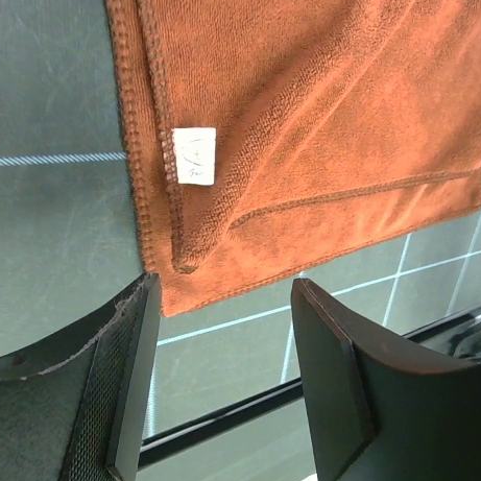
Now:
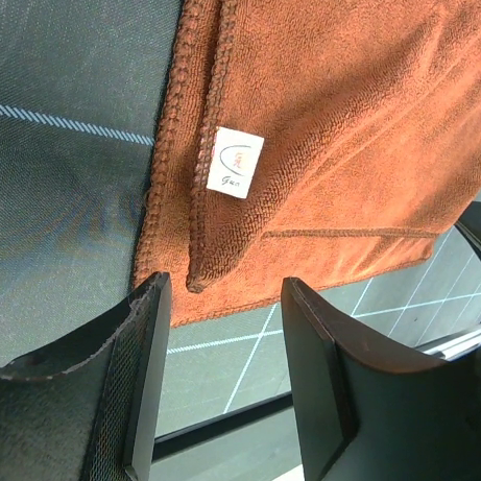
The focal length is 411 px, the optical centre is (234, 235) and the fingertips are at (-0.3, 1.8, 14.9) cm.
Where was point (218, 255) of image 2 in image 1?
[194, 238]
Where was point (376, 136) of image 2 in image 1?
[343, 94]
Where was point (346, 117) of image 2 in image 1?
[294, 87]
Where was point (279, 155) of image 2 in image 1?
[238, 139]
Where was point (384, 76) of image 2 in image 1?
[330, 38]
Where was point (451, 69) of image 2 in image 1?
[412, 6]
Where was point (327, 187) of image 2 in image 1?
[313, 154]
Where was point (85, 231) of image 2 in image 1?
[90, 240]
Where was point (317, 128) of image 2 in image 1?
[268, 105]
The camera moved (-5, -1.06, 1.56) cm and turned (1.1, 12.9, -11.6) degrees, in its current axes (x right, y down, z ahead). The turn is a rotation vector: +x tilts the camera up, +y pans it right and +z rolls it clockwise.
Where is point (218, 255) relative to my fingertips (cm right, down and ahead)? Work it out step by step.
Match in image 1: (194, 238)
Lens distortion: small
With the camera's turn undone = (194, 238) rotated by (-1.1, -12.9, 11.6) degrees = (97, 228)
Disparity in x = 97 - 218 = -121 px
Pixels from centre = 97 - 234 = -137 px
Depth = (focal length × move right - pixels from centre × move ahead) / disparity = (411 × (-5) - (-137) × 1.56) / (-121) = (-2055 - (-213.72)) / (-121) = -1841.28 / (-121) = 15.2 cm
Right of the camera = (x - centre x) × depth / focal length = (218 - 234) × 15.2 / 411 = -0.6 cm
Down from the camera = (y - centre y) × depth / focal length = (255 - 235) × 15.2 / 411 = 0.7 cm
Offset = (right, down, depth) - fingertips = (-0.6, 0.7, 15.2) - (-0.3, 1.8, 14.9) = (-0.3, -1.1, 0.3) cm
Would closing now pinch that exact spot? maybe
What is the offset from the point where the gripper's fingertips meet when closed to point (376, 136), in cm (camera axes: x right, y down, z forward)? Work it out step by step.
Match in image 1: (343, 94)
Lens distortion: small
With the camera's turn undone = (343, 94) rotated by (-1.1, -12.9, 11.6) degrees = (272, 123)
Disparity in x = 272 - 376 = -104 px
Pixels from centre = 272 - 234 = 38 px
Depth = (focal length × move right - pixels from centre × move ahead) / disparity = (411 × (-5) - 38 × 1.56) / (-104) = (-2055 - 59.28) / (-104) = -2114.28 / (-104) = 20.3 cm
Right of the camera = (x - centre x) × depth / focal length = (376 - 234) × 20.3 / 411 = 7.0 cm
Down from the camera = (y - centre y) × depth / focal length = (136 - 235) × 20.3 / 411 = -4.9 cm
Offset = (right, down, depth) - fingertips = (7.0, -4.9, 20.3) - (-0.3, 1.8, 14.9) = (7.3, -6.7, 5.4) cm
Would closing now pinch that exact spot? no
